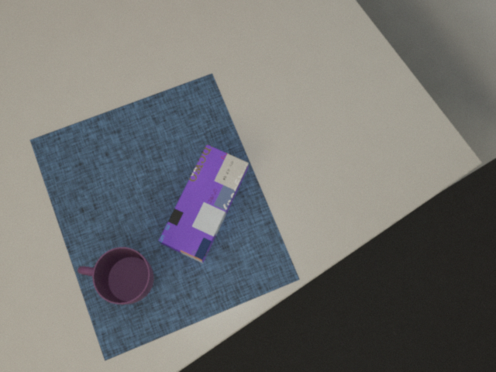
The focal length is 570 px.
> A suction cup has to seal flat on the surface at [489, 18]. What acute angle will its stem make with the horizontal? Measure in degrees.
0
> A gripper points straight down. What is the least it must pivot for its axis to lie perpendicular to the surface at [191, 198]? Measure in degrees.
0
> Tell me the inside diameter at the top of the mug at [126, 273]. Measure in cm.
6.9
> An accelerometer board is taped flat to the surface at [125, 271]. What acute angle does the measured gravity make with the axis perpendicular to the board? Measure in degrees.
0
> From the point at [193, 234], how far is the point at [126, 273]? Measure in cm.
11.0
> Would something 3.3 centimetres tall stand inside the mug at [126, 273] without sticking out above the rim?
yep
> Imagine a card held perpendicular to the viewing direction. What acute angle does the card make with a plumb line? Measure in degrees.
77
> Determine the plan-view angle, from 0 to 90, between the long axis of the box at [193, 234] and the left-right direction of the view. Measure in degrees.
65
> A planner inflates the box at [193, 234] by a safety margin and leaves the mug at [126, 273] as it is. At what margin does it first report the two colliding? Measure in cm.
2.9
